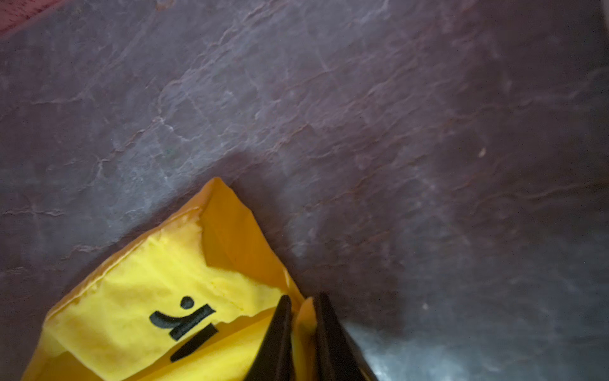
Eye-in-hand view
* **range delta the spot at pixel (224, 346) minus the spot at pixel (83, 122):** -4.1 cm
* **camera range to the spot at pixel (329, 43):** 9.9 cm
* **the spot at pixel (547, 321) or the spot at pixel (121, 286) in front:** The spot at pixel (547, 321)
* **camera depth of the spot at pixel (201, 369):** 9.8 cm
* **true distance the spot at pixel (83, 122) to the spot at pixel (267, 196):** 13.6 cm
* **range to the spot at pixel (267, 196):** 10.6 cm
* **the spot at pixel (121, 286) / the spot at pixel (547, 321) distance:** 17.7 cm
